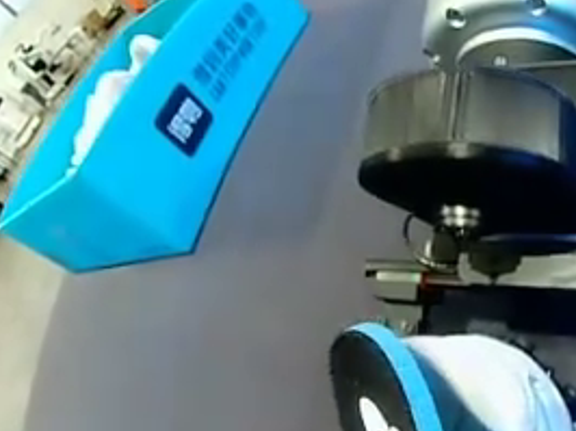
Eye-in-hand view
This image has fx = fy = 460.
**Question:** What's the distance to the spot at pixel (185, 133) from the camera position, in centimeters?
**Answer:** 43.4

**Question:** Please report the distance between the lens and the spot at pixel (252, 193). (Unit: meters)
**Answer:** 0.421

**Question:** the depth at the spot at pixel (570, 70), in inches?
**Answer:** 5.6

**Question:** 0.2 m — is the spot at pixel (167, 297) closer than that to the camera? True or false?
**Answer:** false

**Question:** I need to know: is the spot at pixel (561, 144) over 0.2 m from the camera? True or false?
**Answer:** false

